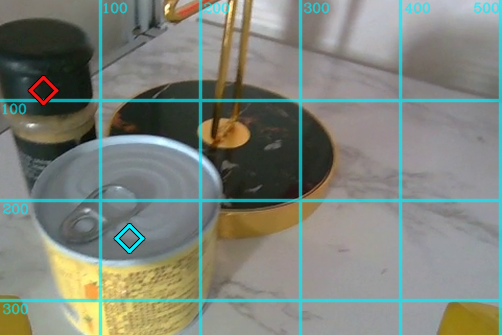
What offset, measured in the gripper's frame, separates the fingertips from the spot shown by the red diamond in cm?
7.6 cm to the left; 2.9 cm up; 9.0 cm forward

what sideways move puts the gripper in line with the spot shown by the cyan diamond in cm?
3.9 cm to the left

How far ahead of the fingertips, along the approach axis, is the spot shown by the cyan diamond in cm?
5.3 cm

